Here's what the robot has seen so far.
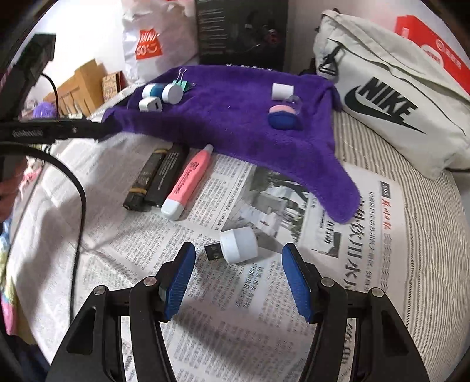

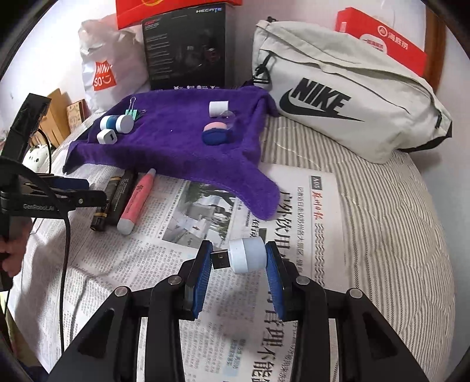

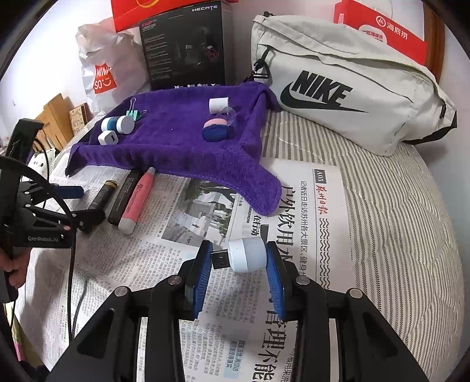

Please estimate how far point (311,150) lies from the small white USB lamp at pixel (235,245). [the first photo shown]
~3.8 inches

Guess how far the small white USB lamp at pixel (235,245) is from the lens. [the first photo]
4.4 inches.

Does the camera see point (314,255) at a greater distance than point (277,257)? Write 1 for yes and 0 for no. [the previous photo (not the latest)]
1

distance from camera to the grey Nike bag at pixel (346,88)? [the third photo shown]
It's roughly 7.3 inches from the lens.

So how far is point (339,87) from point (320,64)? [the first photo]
They're about 1.9 inches apart.

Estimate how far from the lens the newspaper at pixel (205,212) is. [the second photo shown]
7.1 inches or so.

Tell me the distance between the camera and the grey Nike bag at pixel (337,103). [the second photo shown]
Its depth is about 8.3 inches.

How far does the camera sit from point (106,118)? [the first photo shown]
That's 8.1 inches.

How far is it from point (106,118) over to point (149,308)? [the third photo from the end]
Roughly 11.1 inches in a straight line.

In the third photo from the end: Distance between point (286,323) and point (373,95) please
Around 11.9 inches, point to point.

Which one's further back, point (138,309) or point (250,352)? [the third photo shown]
Point (250,352) is further.

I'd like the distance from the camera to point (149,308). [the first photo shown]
Roughly 2.2 inches.

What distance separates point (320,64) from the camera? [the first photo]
Point (320,64) sits about 8.2 inches away.

